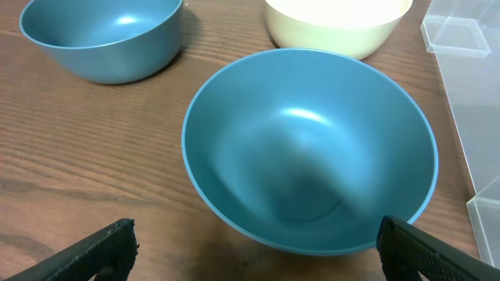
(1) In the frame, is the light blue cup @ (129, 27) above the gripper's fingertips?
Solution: yes
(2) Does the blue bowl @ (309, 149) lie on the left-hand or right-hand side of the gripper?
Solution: right
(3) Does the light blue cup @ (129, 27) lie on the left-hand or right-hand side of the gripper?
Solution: left
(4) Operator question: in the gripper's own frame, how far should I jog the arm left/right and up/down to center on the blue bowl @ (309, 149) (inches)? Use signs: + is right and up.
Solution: (+2.1, -1.4)
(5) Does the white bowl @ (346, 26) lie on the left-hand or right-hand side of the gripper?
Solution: right
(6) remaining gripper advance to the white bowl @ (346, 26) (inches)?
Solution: 7.5
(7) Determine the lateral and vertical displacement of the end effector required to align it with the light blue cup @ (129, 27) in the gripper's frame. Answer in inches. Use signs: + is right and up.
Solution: (-6.7, +2.3)
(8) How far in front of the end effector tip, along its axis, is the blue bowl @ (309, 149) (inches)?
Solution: 5.2
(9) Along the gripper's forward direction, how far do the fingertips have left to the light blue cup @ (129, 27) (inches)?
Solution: 12.2
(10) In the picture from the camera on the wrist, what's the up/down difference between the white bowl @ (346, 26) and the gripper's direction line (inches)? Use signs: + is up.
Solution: +2.5
